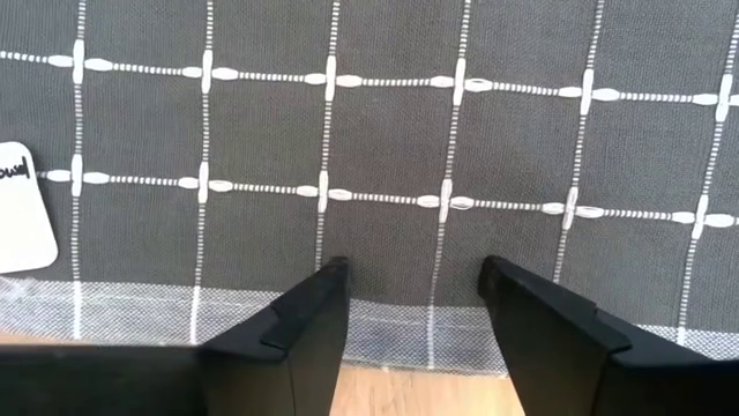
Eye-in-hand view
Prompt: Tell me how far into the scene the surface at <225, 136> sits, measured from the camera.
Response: 11.1 cm

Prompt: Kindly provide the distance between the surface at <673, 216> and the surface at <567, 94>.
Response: 4.8 cm

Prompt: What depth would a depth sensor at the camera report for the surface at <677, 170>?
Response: 10.7 cm

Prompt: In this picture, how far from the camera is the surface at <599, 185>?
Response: 10.8 cm

